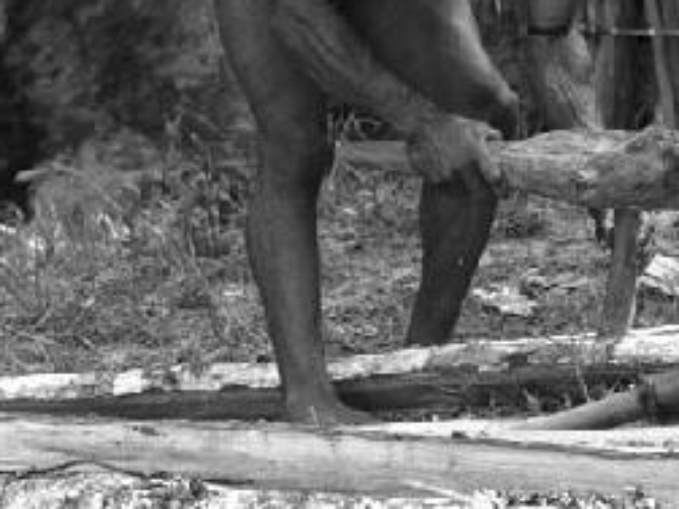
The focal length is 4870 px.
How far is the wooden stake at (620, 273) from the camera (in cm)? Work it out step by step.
Endpoints: (629, 209), (614, 338)
Physical size ~ 28.7 cm
Size in pixels = sqrt((629 - 614)**2 + (338 - 209)**2) = 130 px
Depth = focal length * physical size / size in pixels = 4870 * 28.7 / 130 = 1075.1 cm
